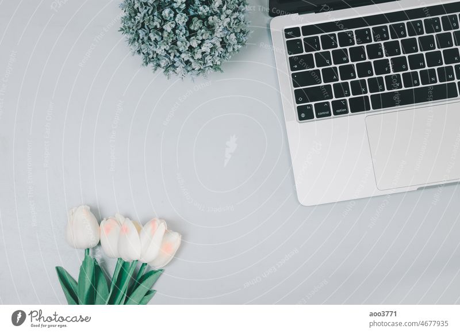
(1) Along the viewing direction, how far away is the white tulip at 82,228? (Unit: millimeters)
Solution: I'd estimate 689 mm.
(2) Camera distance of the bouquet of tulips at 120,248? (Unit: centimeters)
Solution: 68.0 cm.
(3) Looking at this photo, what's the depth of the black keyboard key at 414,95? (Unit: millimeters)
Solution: The depth is 700 mm.
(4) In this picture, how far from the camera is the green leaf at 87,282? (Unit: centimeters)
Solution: I'd estimate 68.6 cm.
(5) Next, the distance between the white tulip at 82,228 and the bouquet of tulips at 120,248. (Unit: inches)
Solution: 1.9 in or so.
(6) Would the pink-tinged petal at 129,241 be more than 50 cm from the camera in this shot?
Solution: yep
